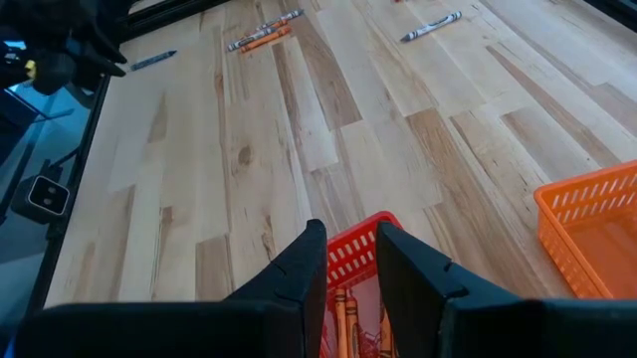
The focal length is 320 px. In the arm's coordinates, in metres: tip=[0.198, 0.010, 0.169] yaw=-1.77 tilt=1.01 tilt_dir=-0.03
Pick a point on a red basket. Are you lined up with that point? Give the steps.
Red basket: at (354, 239)
Spot straight below the gripper: (399, 333)
Offset right in the image: about -0.022 m
Offset up in the image: about 0.061 m
Image right, in the arm's axes = (cos(yaw), sin(yaw)) = (cos(-1.77), sin(-1.77)) = (-0.198, -0.980)
Image up, in the arm's axes = (-sin(yaw), cos(yaw)) = (0.980, -0.198)
Move = offset right * image right + offset up * image up = -0.022 * (-0.198, -0.980) + 0.061 * (0.980, -0.198) = (0.064, 0.009) m
Goal = tip + move = (0.198, 0.010) + (0.064, 0.009) = (0.262, 0.019) m
Distance to move = sqrt(0.064^2 + 0.009^2) = 0.065 m
Lined up (within 0.02 m)? 0.065 >= 0.02, so no
